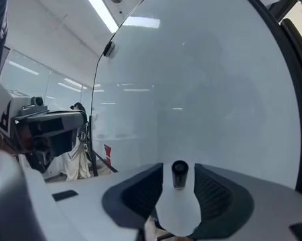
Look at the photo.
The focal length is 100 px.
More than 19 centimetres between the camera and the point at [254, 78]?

No

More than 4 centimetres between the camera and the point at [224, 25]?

Yes

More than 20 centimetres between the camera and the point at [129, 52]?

Yes

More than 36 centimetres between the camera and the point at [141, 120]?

No

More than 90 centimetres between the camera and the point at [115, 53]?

No

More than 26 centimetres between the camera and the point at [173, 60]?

No

